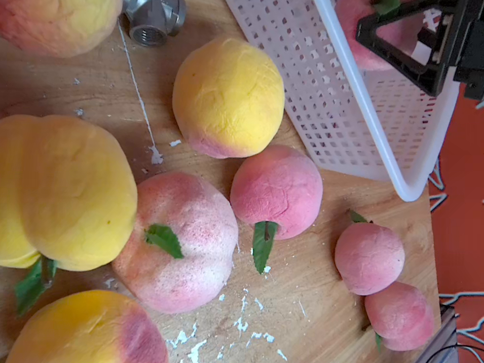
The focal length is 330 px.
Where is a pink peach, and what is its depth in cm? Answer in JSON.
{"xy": [279, 184], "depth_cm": 25.0}
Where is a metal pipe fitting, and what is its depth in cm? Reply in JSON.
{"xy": [154, 9], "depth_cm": 22.4}
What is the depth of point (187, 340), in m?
0.26
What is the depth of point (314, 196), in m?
0.26
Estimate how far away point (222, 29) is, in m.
0.29
